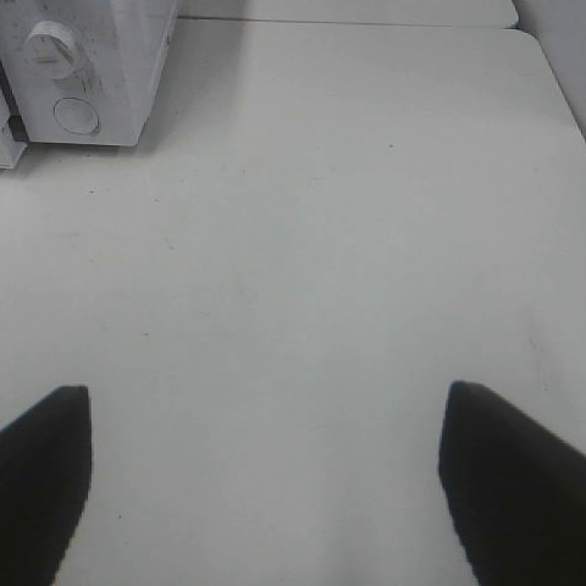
- how wide the round button seen at (76, 115) is in centimeters?
- Just about 3.5 cm.
